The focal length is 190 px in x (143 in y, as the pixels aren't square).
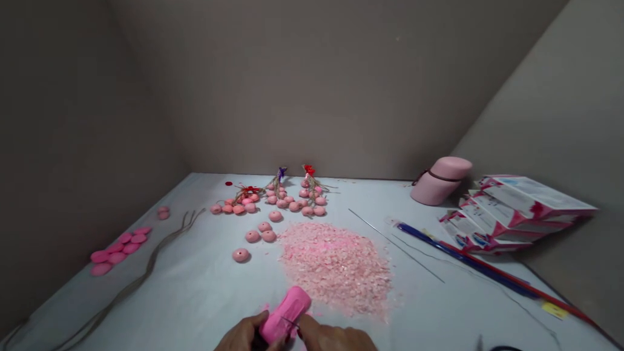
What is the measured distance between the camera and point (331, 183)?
0.60 m

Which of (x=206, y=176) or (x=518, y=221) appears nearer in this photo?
(x=518, y=221)

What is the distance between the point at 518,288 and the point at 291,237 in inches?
15.51

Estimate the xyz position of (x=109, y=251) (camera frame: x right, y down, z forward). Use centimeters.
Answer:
(-38.5, 19.4, 30.4)

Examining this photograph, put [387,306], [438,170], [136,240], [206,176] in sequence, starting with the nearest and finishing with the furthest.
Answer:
1. [387,306]
2. [136,240]
3. [438,170]
4. [206,176]

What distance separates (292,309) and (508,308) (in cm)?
33.4

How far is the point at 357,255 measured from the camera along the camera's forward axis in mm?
352

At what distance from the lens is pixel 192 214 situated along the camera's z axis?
41.9 cm

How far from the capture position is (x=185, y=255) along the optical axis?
0.32m

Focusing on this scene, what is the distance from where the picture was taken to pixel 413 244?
418 millimetres

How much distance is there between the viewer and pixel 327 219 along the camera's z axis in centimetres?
45.5

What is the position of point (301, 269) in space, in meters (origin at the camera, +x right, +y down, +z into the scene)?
(-0.020, 0.218, 0.324)

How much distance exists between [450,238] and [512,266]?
0.10 m

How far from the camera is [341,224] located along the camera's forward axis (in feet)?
1.46

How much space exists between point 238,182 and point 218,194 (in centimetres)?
8.8

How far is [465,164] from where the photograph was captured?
48.6 cm

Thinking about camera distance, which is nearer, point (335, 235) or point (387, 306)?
point (387, 306)

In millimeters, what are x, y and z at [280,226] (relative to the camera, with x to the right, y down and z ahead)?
(-74, 156, 419)

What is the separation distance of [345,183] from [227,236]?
1.287ft

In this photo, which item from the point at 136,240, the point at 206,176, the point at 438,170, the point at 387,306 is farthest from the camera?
the point at 206,176

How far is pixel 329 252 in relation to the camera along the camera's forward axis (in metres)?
0.34

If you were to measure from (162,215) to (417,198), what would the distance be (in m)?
0.66

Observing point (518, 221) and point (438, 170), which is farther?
point (438, 170)
